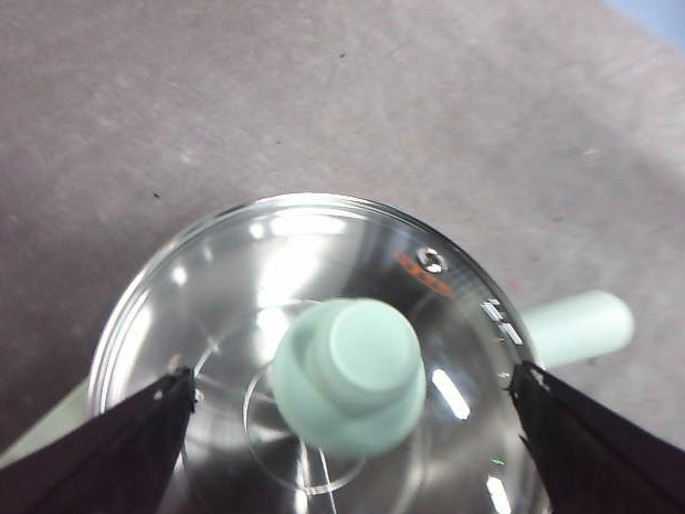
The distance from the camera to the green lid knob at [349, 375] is 135mm.
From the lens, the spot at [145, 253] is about 335mm away.
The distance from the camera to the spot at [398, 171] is 419mm.
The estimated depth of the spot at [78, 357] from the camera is 296mm.
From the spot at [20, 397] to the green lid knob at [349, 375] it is 234mm.
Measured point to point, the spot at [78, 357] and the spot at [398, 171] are 268mm apart.
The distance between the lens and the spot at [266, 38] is 458mm.
